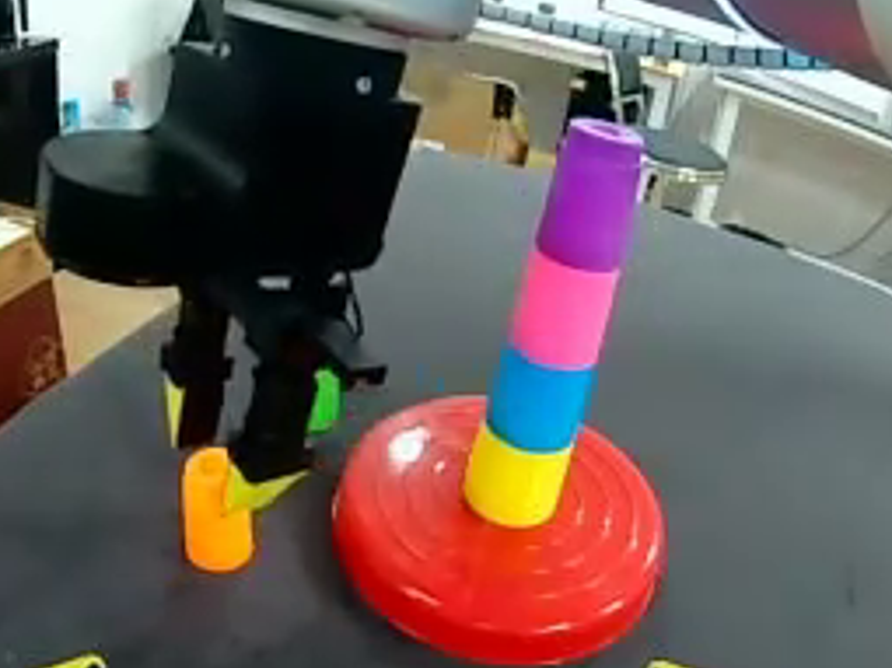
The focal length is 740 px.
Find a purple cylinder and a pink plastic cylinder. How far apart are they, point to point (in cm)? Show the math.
Purple cylinder: pixel (603, 155), depth ≈ 26.1 cm
Pink plastic cylinder: pixel (564, 313), depth ≈ 29.2 cm
Offset in the image plane ≈ 5.8 cm
Depth offset = 29.2 − 26.1 = 3.1 cm
Straight-line distance = √(offset in the image plane² + depth offset²) = √(5.8² + 3.1²) = 6.6 cm
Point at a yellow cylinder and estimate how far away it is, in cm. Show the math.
Pixel: (508, 480)
Edge pixels: (467, 469), (559, 491)
Apparent span = √((559 − 467)² + (491 − 469)²) = 95 px
Actual span ≈ 4.5 cm
Distance from the camera = focal length × actual span / apparent span = 740 × 4.5 / 95 = 35.1 cm
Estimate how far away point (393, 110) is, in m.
0.22
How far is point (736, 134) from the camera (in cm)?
263.3
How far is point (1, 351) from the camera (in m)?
1.43
